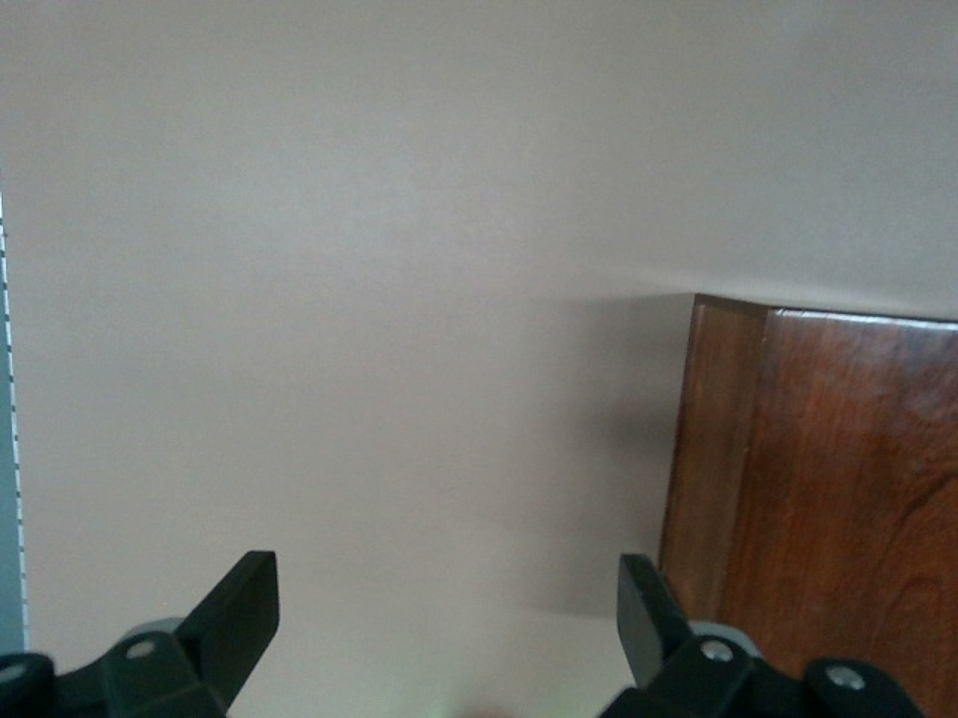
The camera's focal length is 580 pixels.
Exercise: find the lateral displacement from the fingertips to the box near 824,495. (Unit: mm)
=> right by 279
Robot self-check: advance 140 millimetres in gripper direction; still short of the box near 824,495? (yes/no)
=> yes
